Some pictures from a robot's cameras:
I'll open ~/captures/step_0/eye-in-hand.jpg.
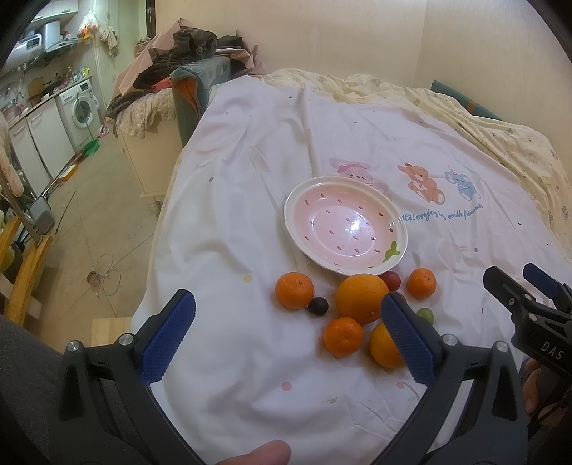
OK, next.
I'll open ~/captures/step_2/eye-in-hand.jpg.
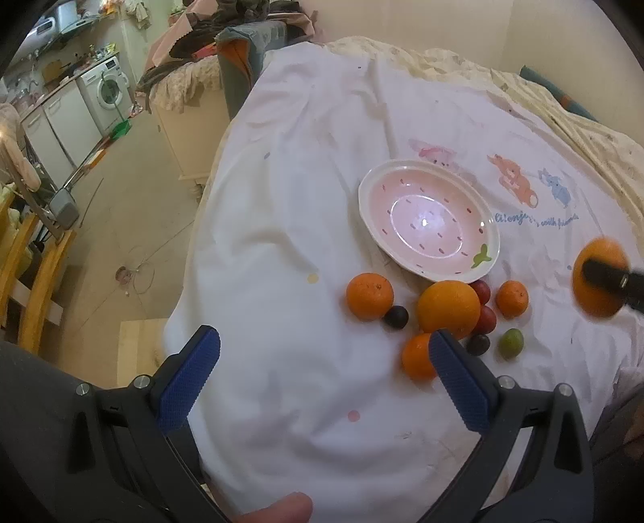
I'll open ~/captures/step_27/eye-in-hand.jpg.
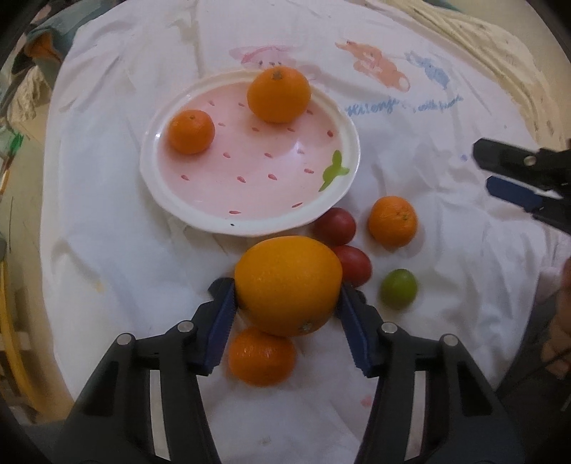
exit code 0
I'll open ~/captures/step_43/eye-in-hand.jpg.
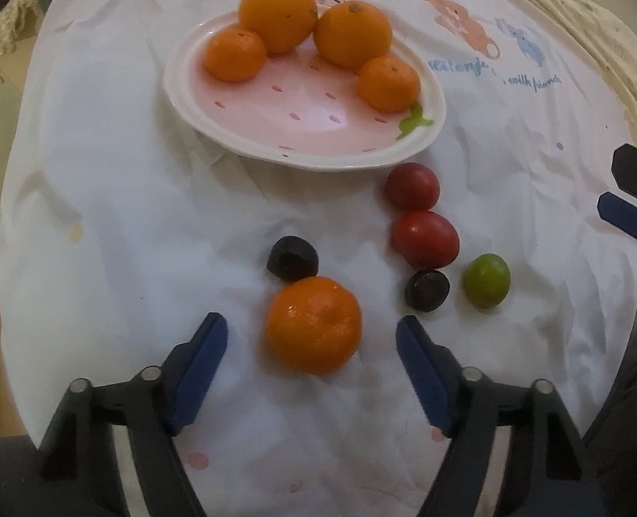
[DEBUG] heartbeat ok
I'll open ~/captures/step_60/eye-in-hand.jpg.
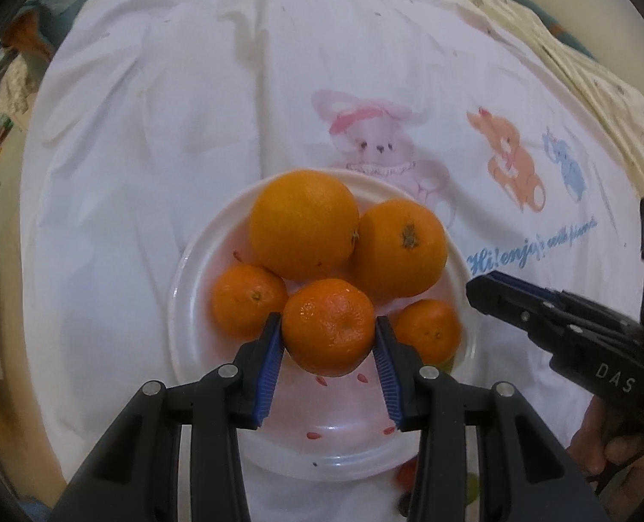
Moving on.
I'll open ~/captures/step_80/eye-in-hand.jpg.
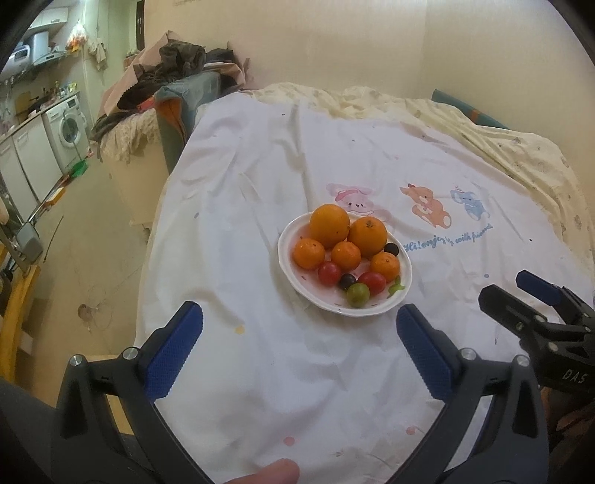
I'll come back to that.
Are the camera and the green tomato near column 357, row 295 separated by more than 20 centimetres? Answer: yes
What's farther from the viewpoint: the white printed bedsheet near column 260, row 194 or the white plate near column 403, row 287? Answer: the white printed bedsheet
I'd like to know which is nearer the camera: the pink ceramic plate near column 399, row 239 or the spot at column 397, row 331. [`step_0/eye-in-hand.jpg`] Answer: the spot at column 397, row 331
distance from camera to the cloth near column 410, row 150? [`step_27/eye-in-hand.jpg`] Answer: roughly 20.3 centimetres
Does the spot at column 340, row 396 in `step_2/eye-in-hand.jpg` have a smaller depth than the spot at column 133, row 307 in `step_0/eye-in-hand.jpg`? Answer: yes
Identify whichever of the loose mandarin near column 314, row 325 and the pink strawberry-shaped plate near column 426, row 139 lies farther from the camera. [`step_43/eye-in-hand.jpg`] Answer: the pink strawberry-shaped plate
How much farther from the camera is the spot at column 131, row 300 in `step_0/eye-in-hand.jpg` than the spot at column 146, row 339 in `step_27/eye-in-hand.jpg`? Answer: 62.6 centimetres
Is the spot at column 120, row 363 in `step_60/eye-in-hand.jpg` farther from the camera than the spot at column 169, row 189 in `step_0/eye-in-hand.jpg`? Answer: no
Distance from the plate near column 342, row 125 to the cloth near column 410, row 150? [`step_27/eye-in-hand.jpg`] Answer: roughly 8.2 centimetres
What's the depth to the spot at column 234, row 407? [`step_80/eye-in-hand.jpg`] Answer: roughly 16.3 centimetres
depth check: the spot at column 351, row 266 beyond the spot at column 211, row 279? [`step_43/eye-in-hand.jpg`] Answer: yes
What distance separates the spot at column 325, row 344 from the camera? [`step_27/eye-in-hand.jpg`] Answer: roughly 14.5 centimetres
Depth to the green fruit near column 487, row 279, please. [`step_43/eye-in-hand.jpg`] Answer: roughly 13.9 centimetres
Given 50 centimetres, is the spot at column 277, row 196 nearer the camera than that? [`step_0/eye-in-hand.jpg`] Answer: yes
